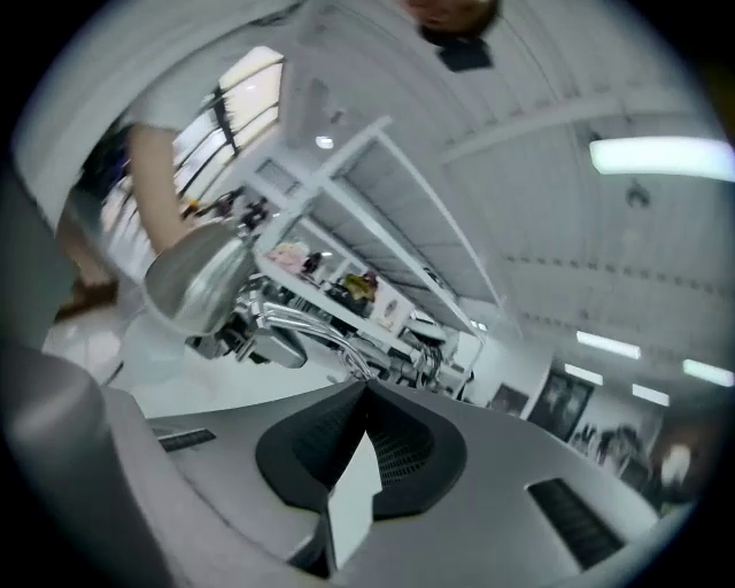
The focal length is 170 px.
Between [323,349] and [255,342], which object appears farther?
[323,349]

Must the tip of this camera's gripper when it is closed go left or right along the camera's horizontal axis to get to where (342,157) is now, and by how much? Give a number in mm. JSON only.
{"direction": "left", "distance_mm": 104}

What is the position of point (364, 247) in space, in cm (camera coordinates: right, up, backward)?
(-2.2, 31.9, -115.3)

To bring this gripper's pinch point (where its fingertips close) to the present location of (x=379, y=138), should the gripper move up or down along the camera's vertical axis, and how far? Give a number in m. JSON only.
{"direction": "up", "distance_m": 0.842}

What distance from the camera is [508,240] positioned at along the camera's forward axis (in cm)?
192.5

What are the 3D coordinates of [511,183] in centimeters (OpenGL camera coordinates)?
(143.2, 110.9, -125.3)

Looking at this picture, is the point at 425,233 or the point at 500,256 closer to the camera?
the point at 425,233

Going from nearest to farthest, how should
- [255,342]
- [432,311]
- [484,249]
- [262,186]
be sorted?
[255,342], [432,311], [484,249], [262,186]

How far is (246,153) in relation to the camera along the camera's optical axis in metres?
4.01

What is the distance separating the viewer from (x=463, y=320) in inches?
48.73

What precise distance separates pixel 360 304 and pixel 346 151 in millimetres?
839

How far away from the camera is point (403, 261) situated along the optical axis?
903 mm

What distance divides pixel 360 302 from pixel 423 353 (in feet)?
1.74

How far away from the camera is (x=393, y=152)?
74.7 cm

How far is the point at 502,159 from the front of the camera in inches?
43.65

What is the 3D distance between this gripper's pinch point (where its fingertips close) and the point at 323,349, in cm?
123.4

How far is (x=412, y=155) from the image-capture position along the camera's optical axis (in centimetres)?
164.0

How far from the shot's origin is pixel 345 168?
1104mm

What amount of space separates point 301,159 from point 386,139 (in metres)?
6.99

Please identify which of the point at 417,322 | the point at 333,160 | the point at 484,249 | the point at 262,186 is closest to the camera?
the point at 333,160

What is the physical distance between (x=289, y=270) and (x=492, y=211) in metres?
2.28

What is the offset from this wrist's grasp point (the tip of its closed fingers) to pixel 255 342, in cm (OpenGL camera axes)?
(-13.6, -0.9, -8.8)

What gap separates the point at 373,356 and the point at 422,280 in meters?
0.60

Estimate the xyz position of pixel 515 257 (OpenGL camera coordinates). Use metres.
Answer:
(2.186, 0.543, -2.093)

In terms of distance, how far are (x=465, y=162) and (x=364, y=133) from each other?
1390 millimetres

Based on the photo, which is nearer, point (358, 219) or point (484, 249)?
point (358, 219)

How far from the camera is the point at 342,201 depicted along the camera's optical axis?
0.70 meters
